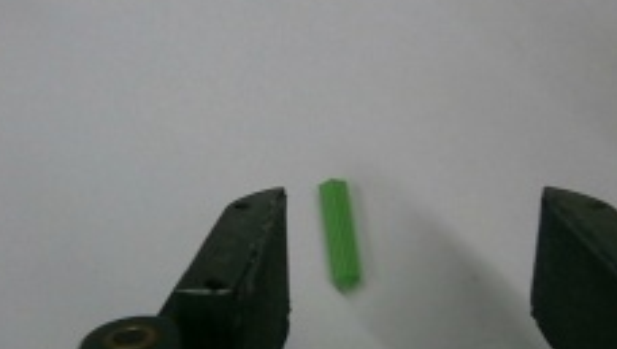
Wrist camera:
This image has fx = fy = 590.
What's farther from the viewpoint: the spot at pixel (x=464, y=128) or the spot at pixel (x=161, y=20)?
spot at pixel (x=161, y=20)
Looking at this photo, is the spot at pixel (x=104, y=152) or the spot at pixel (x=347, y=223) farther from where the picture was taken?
spot at pixel (x=104, y=152)
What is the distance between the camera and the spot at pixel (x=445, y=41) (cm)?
15.6
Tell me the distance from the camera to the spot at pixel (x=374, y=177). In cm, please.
14.3
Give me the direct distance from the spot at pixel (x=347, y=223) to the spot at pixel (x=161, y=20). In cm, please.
8.5
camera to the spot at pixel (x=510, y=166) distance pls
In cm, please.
13.8
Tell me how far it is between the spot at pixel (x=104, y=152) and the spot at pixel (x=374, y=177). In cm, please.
7.1
